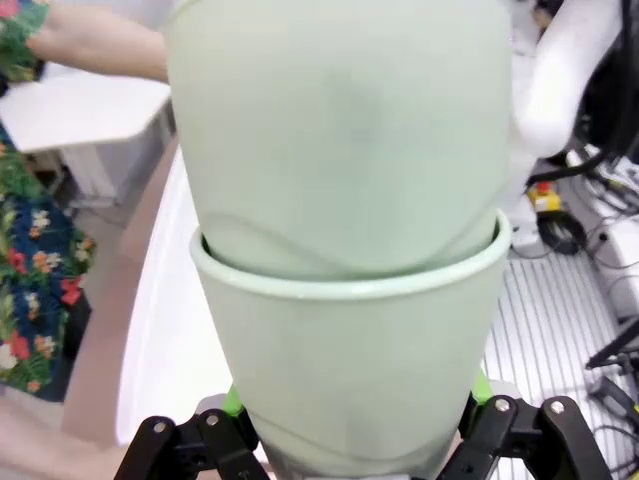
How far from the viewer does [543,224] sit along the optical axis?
0.843 meters

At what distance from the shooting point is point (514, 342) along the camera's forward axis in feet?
2.145

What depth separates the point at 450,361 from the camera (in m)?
0.073

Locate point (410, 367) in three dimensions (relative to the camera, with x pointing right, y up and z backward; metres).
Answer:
(0.018, -0.024, -0.068)

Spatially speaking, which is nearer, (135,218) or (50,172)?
(135,218)

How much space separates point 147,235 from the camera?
63.9 centimetres

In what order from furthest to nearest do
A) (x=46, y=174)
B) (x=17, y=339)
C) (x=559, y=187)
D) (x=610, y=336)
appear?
(x=46, y=174), (x=559, y=187), (x=610, y=336), (x=17, y=339)

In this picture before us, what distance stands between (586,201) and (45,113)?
5.795 ft

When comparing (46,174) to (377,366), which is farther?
(46,174)

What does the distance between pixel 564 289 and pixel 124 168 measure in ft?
7.328

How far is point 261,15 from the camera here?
0.148ft

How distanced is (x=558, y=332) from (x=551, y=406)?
0.753m

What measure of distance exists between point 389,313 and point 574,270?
3.116 ft

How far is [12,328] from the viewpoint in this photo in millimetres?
419

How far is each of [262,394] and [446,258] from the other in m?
0.053

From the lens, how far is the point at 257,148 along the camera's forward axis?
0.182 ft

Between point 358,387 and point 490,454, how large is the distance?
4.0 centimetres

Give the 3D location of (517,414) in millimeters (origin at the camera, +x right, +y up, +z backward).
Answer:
(56, -48, -85)

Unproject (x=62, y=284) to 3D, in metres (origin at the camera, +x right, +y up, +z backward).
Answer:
(-0.474, -0.069, -0.545)

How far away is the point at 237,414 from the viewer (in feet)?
0.320

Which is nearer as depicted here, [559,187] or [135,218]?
[135,218]

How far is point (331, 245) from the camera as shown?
6.0 cm

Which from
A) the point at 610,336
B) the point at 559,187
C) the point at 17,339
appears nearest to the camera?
the point at 17,339
